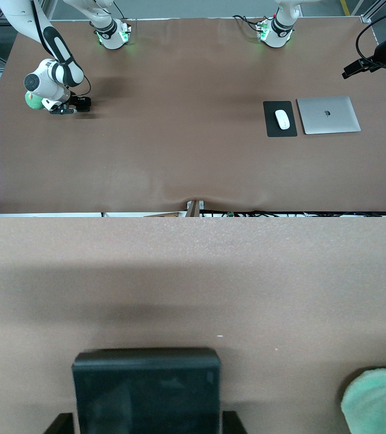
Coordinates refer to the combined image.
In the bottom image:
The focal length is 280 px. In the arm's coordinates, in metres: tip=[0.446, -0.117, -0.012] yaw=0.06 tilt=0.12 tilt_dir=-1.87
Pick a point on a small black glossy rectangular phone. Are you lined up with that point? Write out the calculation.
Small black glossy rectangular phone: at (147, 396)
Where the gripper would land: (148, 420)
Offset right in the image: about 0.003 m
Offset up in the image: about 0.031 m
Image right, in the arm's axes = (cos(yaw), sin(yaw)) = (cos(0.06), sin(0.06)) = (0.998, 0.060)
Image up, in the arm's axes = (-sin(yaw), cos(yaw)) = (-0.060, 0.998)
Move = offset right * image right + offset up * image up = 0.003 * (0.998, 0.060) + 0.031 * (-0.060, 0.998) = (0.001, 0.031) m
New position = tip + move = (0.446, -0.117) + (0.001, 0.031) = (0.447, -0.086) m
Length of the move = sqrt(0.001^2 + 0.031^2) = 0.031 m
Lined up (within 0.02 m)? 0.031 >= 0.02, so no
